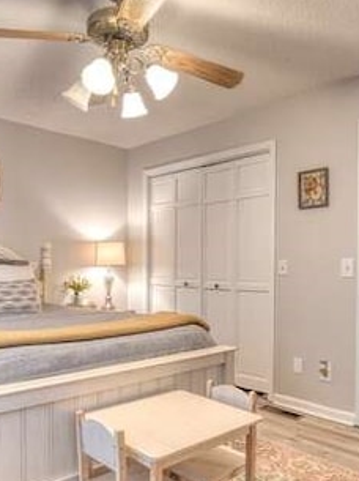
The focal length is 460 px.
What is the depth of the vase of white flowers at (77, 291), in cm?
421.5
